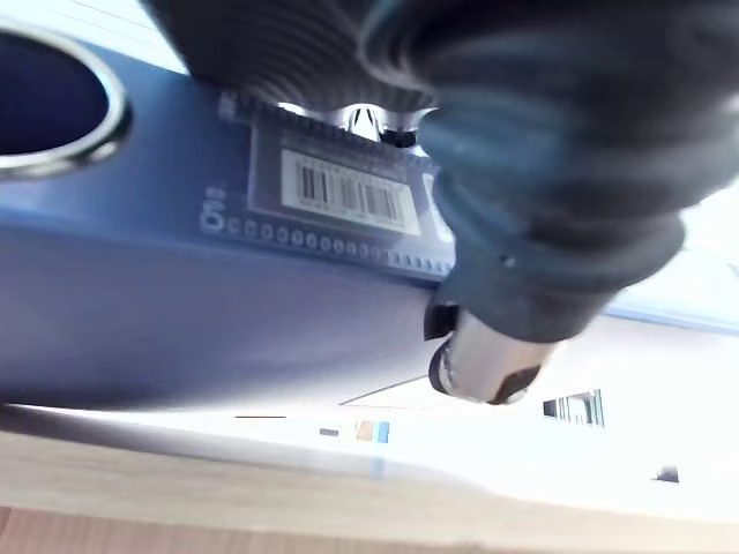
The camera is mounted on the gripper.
Q1. is pixel [584, 272] more distant from the lens than pixel [349, 316]
Return JSON.
A1. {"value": false}

Q2. Pixel [349, 316] is how far from the barcode label at [348, 189], in meters? Return JSON.
A2. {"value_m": 0.032}

Q3. What's the depth to the barcode label at [348, 189], in meters? Return JSON.
A3. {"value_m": 0.085}

Q4. What's the range from the camera to pixel [109, 411], in meters? Return JSON.
A4. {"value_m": 0.122}

Q5. Check: pixel [173, 199] nearer than 0.1 m to camera? Return JSON.
A5. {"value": true}

